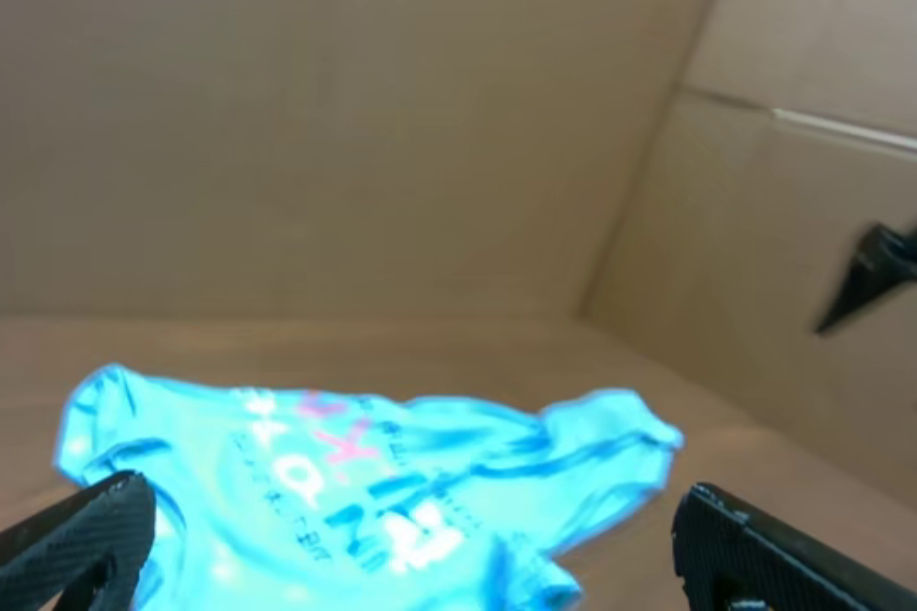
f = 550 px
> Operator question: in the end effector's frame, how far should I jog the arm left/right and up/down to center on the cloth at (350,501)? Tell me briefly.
You'd move 5.3 cm left and 25.7 cm down.
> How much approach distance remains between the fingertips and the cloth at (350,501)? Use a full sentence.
Moving straight along its axis, the tool tip reaches the level of the cloth at (350,501) after 25.2 cm.
